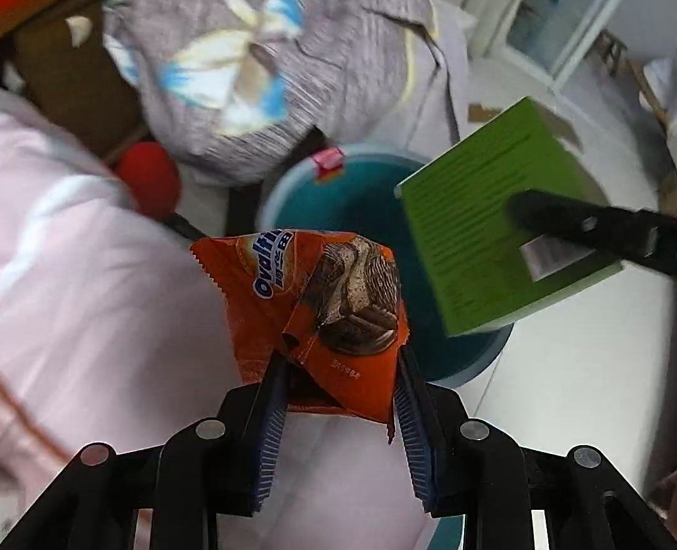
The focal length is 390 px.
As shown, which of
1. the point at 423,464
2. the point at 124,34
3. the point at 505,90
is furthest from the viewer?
the point at 505,90

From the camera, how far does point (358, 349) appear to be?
0.108 meters

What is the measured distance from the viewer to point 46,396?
0.153m

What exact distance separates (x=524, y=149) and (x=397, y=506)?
18.6 centimetres

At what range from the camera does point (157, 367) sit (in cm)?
16.9

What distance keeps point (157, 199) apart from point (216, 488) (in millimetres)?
720

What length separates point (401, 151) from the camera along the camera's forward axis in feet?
1.203

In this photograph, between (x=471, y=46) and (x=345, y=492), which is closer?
(x=345, y=492)

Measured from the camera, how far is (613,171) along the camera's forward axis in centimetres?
119.6

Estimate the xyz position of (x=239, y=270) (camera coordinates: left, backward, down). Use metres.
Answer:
(0.033, -0.126, -0.001)

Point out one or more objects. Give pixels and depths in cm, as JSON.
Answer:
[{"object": "quilt", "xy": [281, 44], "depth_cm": 28.9}]

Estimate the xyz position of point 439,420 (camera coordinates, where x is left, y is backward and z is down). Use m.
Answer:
(-0.023, -0.082, 0.034)

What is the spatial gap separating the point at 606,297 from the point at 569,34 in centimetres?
107.2

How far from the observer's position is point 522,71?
1.342 m

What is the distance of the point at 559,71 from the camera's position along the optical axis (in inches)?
49.43

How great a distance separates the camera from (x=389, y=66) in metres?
0.374

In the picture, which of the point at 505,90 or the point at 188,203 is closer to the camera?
the point at 188,203

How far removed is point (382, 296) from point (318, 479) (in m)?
0.113
